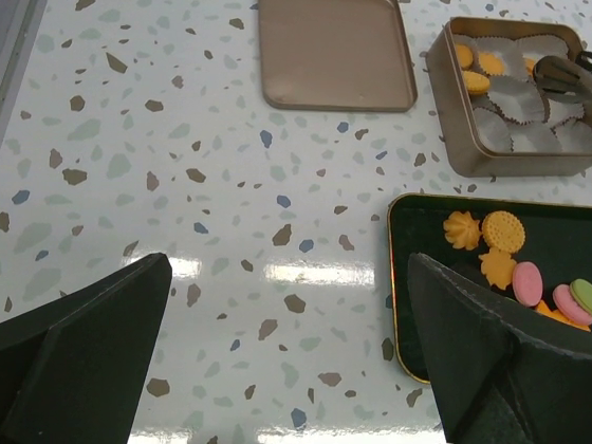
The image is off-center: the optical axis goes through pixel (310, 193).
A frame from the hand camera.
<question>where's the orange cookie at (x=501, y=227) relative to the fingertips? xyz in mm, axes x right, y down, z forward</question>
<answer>(214, 12, 292)</answer>
